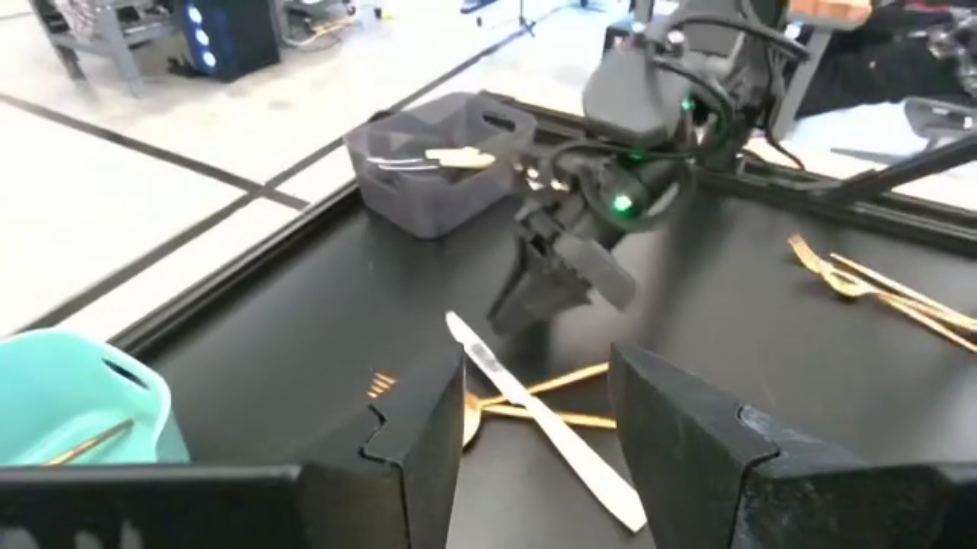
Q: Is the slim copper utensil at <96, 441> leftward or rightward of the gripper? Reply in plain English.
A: To line up with the slim copper utensil at <96, 441>, the gripper must shift left.
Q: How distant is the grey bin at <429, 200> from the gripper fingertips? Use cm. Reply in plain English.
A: The gap between the jaw tips and the grey bin at <429, 200> is about 41.2 centimeters.
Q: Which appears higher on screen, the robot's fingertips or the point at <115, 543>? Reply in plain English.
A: In the image, the robot's fingertips appear higher than the point at <115, 543>.
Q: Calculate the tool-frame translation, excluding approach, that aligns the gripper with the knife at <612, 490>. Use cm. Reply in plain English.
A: The in-plane displacement from the gripper axis to the knife at <612, 490> amounts to 6.8 centimeters right and 18.7 centimeters down.
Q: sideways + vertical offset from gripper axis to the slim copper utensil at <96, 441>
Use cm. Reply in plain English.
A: The alignment correction needed for the slim copper utensil at <96, 441> in the tool frame is 28.4 centimeters left and 16.5 centimeters down.
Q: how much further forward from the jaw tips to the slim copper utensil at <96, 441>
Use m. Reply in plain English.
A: The forward distance from the fingertips along the tool axis to the slim copper utensil at <96, 441> is 0.181 meters.
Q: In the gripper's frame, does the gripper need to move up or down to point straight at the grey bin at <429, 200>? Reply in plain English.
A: In the gripper's own frame, pointing straight at the grey bin at <429, 200> requires the gripper to move down.
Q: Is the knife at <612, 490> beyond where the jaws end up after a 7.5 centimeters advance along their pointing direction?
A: yep
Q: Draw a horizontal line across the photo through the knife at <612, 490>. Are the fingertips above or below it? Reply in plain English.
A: In the photo, the fingertips are above the knife at <612, 490>.
